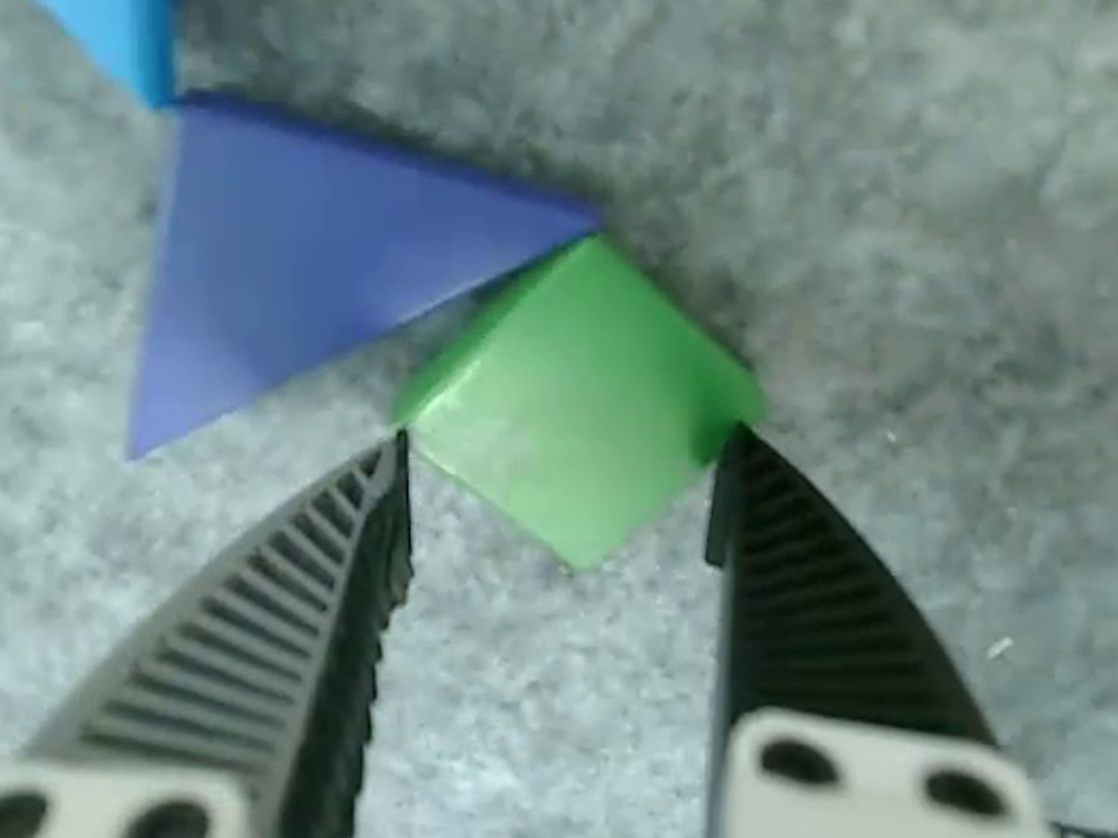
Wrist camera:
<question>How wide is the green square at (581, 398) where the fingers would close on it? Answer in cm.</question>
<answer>Just about 3.4 cm.</answer>
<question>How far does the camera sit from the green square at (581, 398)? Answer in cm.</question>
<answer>About 11.7 cm from the camera.</answer>
